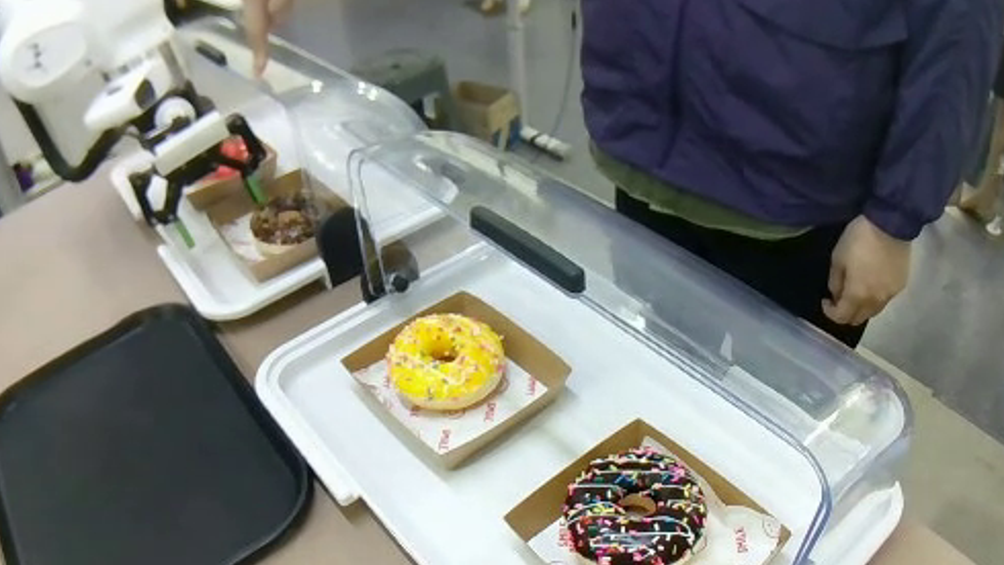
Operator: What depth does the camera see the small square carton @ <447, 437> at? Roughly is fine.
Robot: 56 cm
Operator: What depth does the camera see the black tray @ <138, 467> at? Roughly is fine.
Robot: 57 cm
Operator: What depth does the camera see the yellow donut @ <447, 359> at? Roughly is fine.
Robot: 60 cm
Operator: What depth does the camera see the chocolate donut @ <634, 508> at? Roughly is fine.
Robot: 47 cm
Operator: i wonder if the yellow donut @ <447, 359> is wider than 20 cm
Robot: no
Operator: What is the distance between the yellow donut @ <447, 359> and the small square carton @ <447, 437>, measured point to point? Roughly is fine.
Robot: 7 cm
